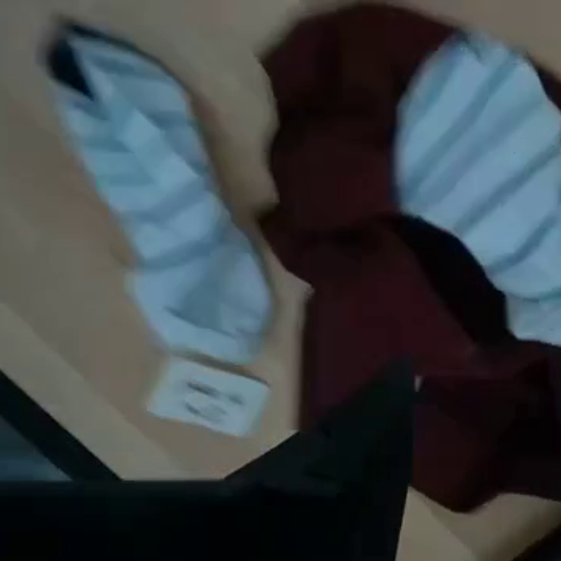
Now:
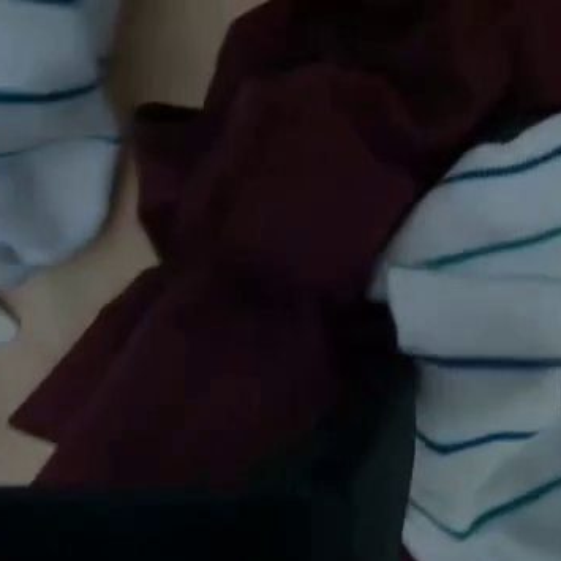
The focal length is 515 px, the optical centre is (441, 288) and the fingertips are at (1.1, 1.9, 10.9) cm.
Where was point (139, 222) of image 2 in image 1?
[286, 278]
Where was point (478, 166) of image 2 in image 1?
[410, 119]
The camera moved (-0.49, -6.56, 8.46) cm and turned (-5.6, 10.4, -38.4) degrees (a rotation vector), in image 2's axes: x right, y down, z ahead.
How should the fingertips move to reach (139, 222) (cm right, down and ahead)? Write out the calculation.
Match in image 1: (286, 278)
Lens distortion: small
Corrected for the turn = (286, 278) rotated by (5.6, -10.4, 38.4) degrees = (242, 94)
Disparity in y = 94 - 222 = -128 px
Pixels from centre = 94 - 288 = -194 px
Depth = (focal length * move down - pixels from centre * move ahead) / disparity = (515 * (-6.56) - (-194) * 8.46) / (-128) = (-3378.4 - (-1641.24)) / (-128) = -1737.16 / (-128) = 13.6 cm
Right of the camera = (x - centre x) * depth / focal length = (139 - 441) * 13.6 / 515 = -8.0 cm
Down from the camera = (y - centre y) * depth / focal length = (222 - 288) * 13.6 / 515 = -1.7 cm
From the fingertips = (right, down, depth) - fingertips = (-8.0, -1.7, 13.6) - (1.1, 1.9, 10.9) = (-9.1, -3.6, 2.7) cm
Between the fingers? no
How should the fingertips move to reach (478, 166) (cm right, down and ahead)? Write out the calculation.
Match in image 1: (410, 119)
Lens distortion: small
Corrected for the turn = (410, 119) rotated by (5.6, -10.4, 38.4) degrees = (454, 51)
Disparity in y = 51 - 166 = -115 px
Pixels from centre = 51 - 288 = -237 px
Depth = (focal length * move down - pixels from centre * move ahead) / disparity = (515 * (-6.56) - (-237) * 8.46) / (-115) = (-3378.4 - (-2005.02)) / (-115) = -1373.38 / (-115) = 11.9 cm
Right of the camera = (x - centre x) * depth / focal length = (478 - 441) * 11.9 / 515 = 0.9 cm
Down from the camera = (y - centre y) * depth / focal length = (166 - 288) * 11.9 / 515 = -2.8 cm
From the fingertips = (right, down, depth) - fingertips = (0.9, -2.8, 11.9) - (1.1, 1.9, 10.9) = (-0.2, -4.7, 1.0) cm
Between the fingers? no
